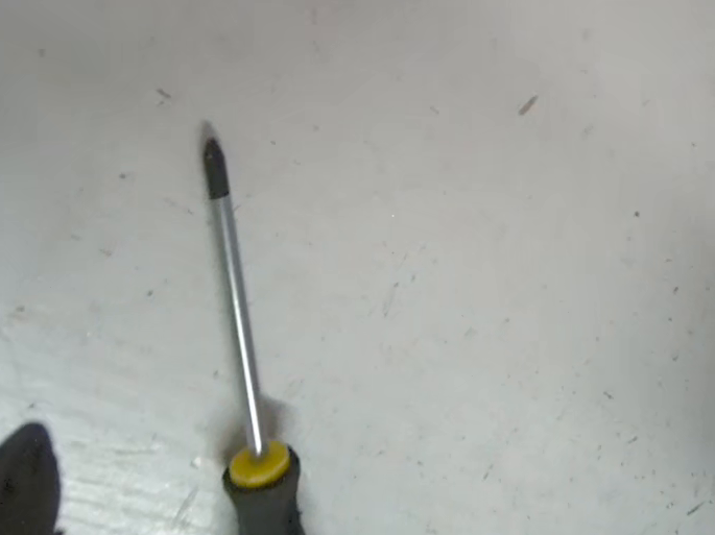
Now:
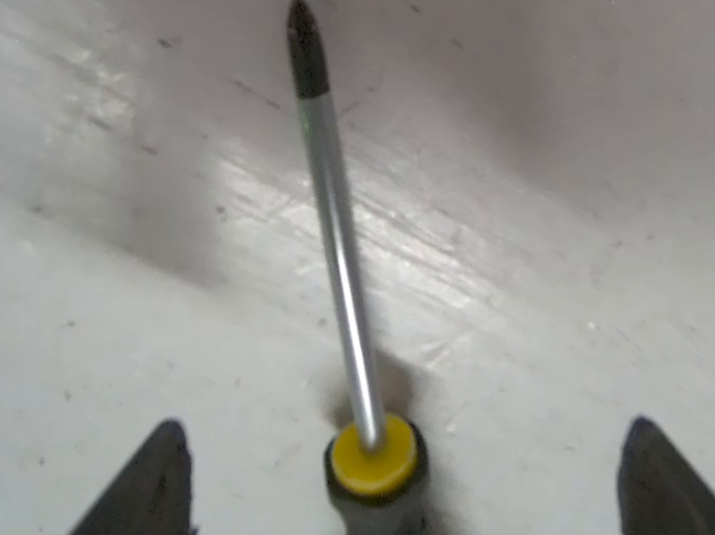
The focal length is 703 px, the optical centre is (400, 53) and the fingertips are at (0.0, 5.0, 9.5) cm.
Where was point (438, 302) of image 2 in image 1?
[292, 346]
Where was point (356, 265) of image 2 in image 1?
[241, 320]
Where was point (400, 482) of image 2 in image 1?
[280, 473]
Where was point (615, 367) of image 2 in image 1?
[403, 377]
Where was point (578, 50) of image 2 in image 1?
[362, 161]
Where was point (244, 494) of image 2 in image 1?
out of view
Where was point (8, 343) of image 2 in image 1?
out of view
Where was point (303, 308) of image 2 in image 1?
[204, 365]
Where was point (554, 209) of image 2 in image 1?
[358, 265]
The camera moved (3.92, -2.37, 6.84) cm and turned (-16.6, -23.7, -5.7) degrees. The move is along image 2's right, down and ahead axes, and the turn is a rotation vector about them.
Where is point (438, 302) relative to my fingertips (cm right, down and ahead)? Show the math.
Match in image 1: (292, 346)
Lens distortion: small
With the camera's turn undone = (292, 346) rotated by (16.6, 23.7, 5.7) degrees = (569, 131)
Disparity in y = 131 - 302 = -171 px
Pixels from centre = 131 - 53 = 78 px
Depth = (focal length * move down - pixels from centre * move ahead) / disparity = (703 * (-2.37) - 78 * 6.84) / (-171) = (-1666.11 - 533.52) / (-171) = -2199.63 / (-171) = 12.9 cm
Right of the camera ~ 0.7 cm
Down from the camera ~ 4.3 cm
From the fingertips = (right, down, depth) - fingertips = (0.7, 4.3, 12.9) - (0.0, 5.0, 9.5) = (0.7, -0.7, 3.4) cm
Between the fingers? no
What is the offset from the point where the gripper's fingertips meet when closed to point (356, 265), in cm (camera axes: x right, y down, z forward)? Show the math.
Match in image 1: (241, 320)
Lens distortion: small
With the camera's turn undone = (241, 320) rotated by (16.6, 23.7, 5.7) degrees = (524, 99)
Disparity in x = 524 - 356 = 168 px
Pixels from centre = 524 - 400 = 124 px
Depth = (focal length * move right - pixels from centre * move ahead) / disparity = (703 * 3.92 - 124 * 6.84) / 168 = (2755.76 - 848.16) / 168 = 1907.6 / 168 = 11.4 cm
Right of the camera ~ -0.7 cm
Down from the camera ~ 3.2 cm
From the fingertips = (right, down, depth) - fingertips = (-0.7, 3.2, 11.4) - (0.0, 5.0, 9.5) = (-0.7, -1.8, 1.9) cm
Between the fingers? no
